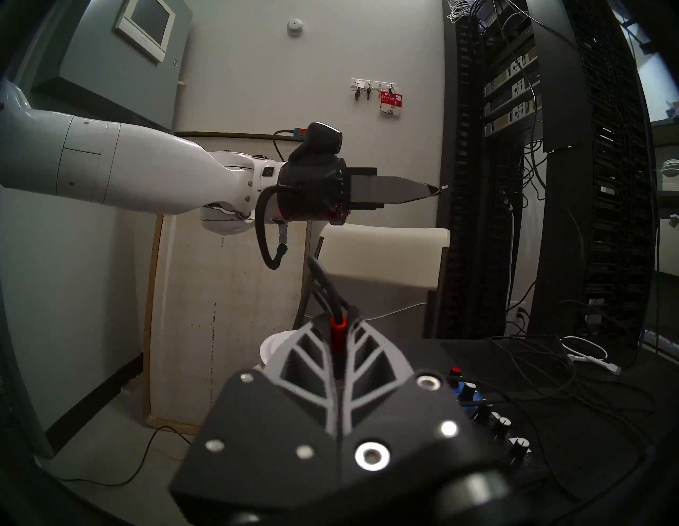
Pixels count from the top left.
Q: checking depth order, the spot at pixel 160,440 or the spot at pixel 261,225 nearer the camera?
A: The spot at pixel 261,225
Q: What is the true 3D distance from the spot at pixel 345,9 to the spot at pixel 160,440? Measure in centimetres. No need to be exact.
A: Around 203 cm
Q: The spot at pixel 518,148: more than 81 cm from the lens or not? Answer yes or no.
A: Yes
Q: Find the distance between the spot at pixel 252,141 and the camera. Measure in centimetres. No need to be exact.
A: Around 105 cm
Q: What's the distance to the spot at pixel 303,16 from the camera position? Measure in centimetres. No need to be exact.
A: Around 105 cm
